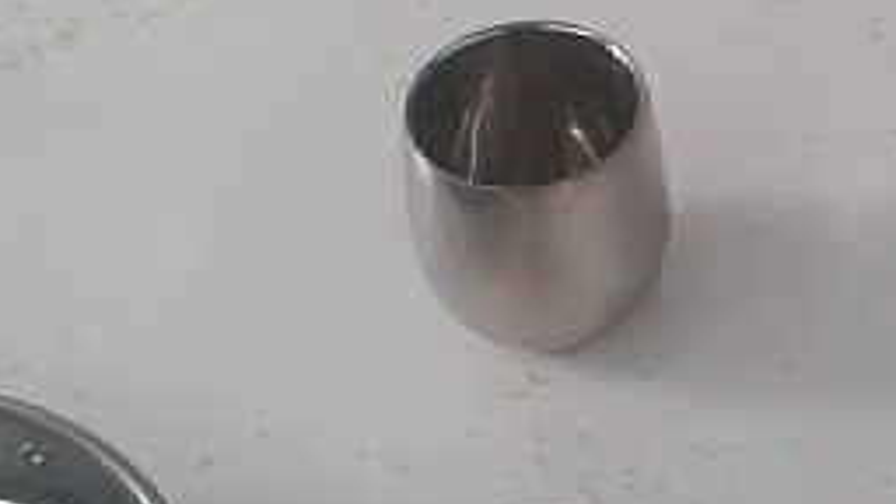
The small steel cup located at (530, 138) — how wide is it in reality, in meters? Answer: 0.070 meters, roughly.
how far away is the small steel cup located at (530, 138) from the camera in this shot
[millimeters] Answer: Its depth is about 503 millimeters.
